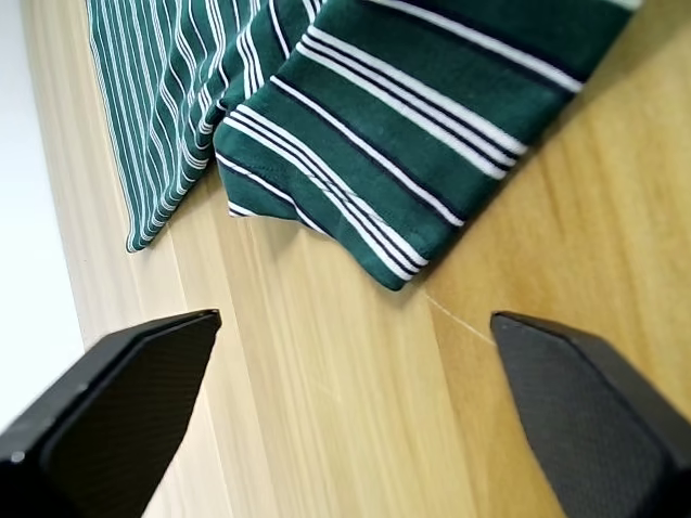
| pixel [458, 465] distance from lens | 4.4 in |
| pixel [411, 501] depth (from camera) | 5.1 in |
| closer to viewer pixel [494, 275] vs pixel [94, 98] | pixel [494, 275] |
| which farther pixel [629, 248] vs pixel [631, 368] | pixel [629, 248] |
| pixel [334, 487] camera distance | 6.5 in |
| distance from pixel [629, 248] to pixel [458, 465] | 3.5 in |
